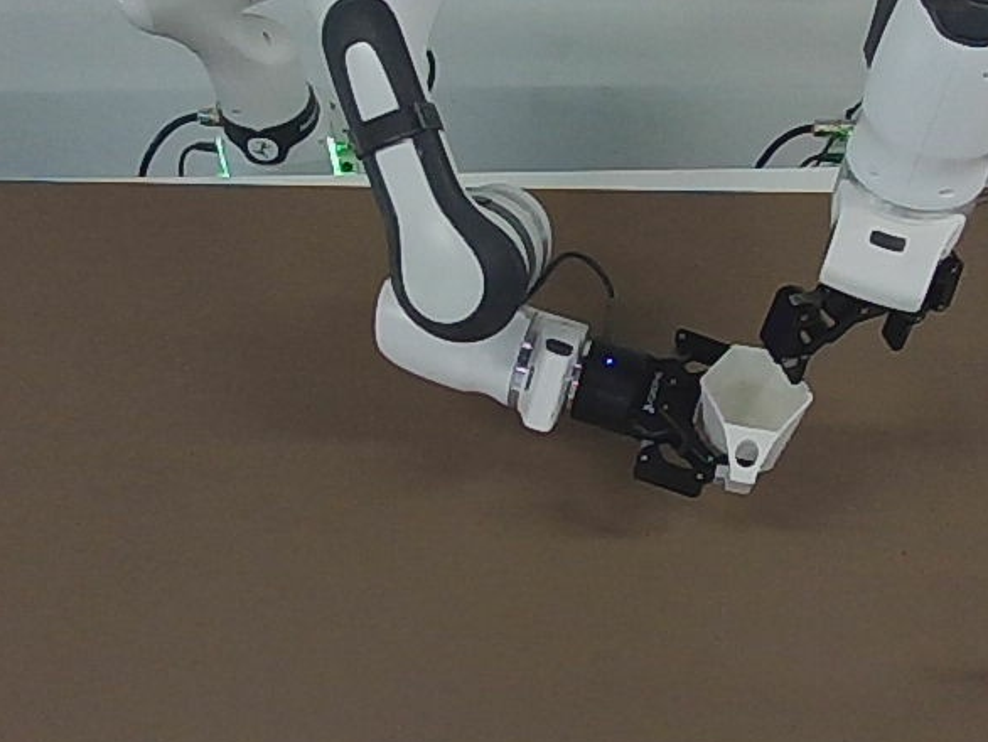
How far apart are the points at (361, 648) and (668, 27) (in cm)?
128.6
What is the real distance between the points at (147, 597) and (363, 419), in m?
0.26
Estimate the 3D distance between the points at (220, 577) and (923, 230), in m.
0.68
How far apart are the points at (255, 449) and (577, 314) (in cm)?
36.3
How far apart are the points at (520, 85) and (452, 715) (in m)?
1.31
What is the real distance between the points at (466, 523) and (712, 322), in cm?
35.6
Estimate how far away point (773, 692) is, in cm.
88.7
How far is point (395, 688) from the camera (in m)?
0.88
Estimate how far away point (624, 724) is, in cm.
87.2
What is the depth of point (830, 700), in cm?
88.6
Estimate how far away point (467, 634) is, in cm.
91.5
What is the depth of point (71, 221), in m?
1.20
